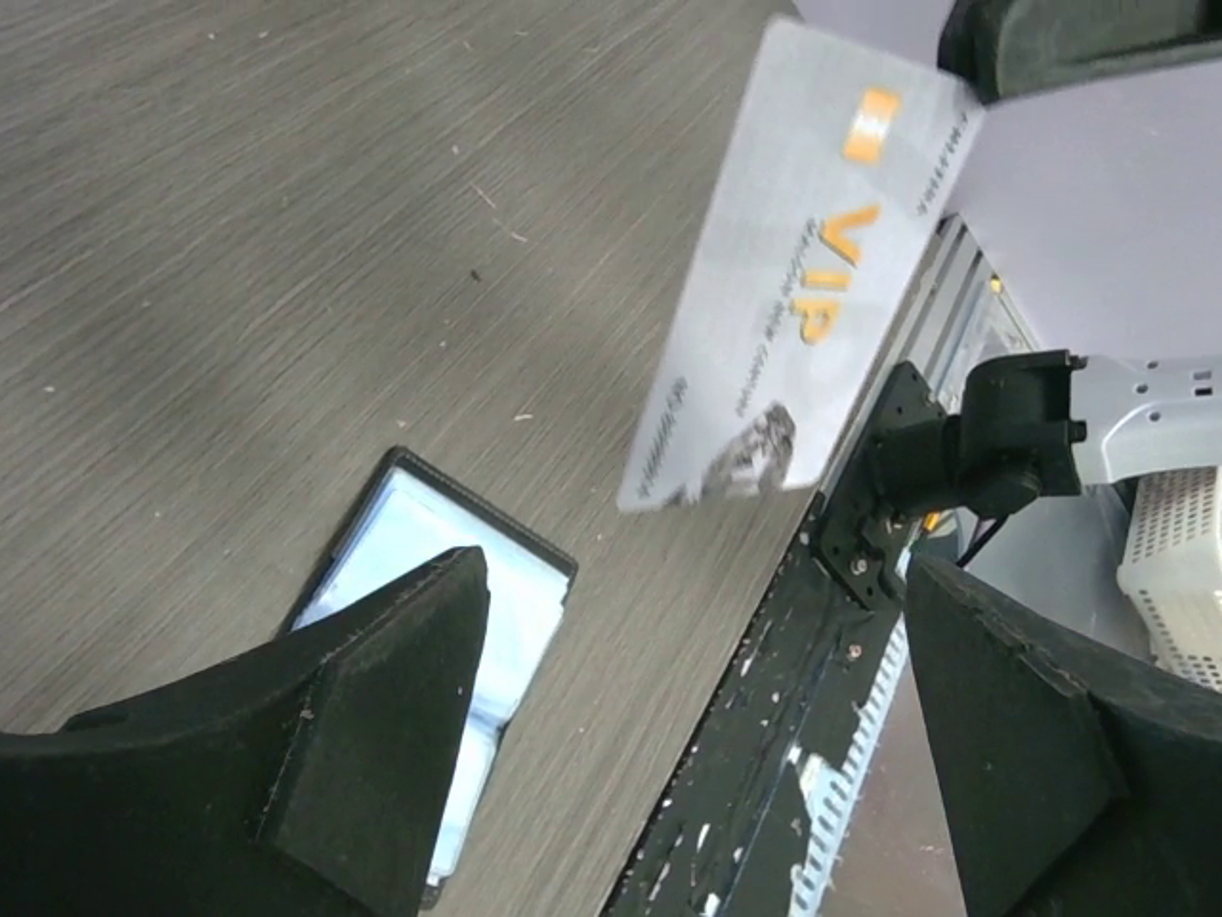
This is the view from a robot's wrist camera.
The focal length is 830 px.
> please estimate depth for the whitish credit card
12.9 cm from the camera.
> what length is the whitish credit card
close to 8.1 cm
